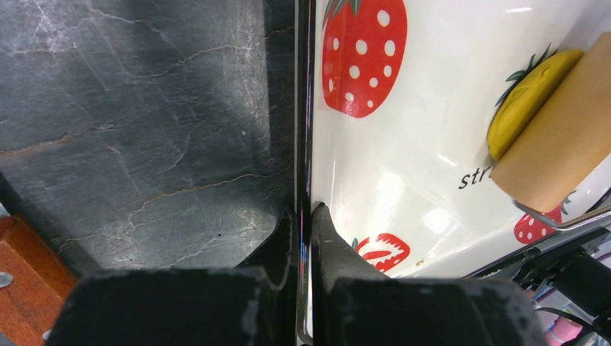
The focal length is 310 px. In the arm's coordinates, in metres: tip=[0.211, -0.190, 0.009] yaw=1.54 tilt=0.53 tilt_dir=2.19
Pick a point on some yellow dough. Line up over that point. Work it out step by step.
Yellow dough: at (529, 95)
Going straight down, the gripper lands at: (303, 208)
Gap right in the image ≈ 0.134 m
Gap up in the image ≈ 0.041 m
Image right, in the arm's axes = (cos(yaw), sin(yaw)) = (cos(1.54), sin(1.54)) = (0.031, 1.000)
Image up, in the arm's axes = (-sin(yaw), cos(yaw)) = (-1.000, 0.031)
Move = gap right × image right + gap up × image up = 0.134 × (0.031, 1.000) + 0.041 × (-1.000, 0.031) = (-0.037, 0.135) m
Target = tip + move = (0.211, -0.190) + (-0.037, 0.135) = (0.174, -0.055) m
Distance to move = √((-0.037)² + 0.135²) = 0.140 m
Lined up before moving (within 0.02 m)? 0.140 ≥ 0.02, so no
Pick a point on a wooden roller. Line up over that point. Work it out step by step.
Wooden roller: at (560, 147)
Going straight down, the gripper lands at: (303, 208)
Gap right in the image ≈ 0.139 m
Gap up in the image ≈ 0.018 m
Image right, in the arm's axes = (cos(yaw), sin(yaw)) = (cos(1.54), sin(1.54)) = (0.031, 1.000)
Image up, in the arm's axes = (-sin(yaw), cos(yaw)) = (-1.000, 0.031)
Move = gap right × image right + gap up × image up = 0.139 × (0.031, 1.000) + 0.018 × (-1.000, 0.031) = (-0.014, 0.140) m
Target = tip + move = (0.211, -0.190) + (-0.014, 0.140) = (0.197, -0.050) m
Distance to move = √((-0.014)² + 0.140²) = 0.141 m
Lined up before moving (within 0.02 m)? 0.141 ≥ 0.02, so no
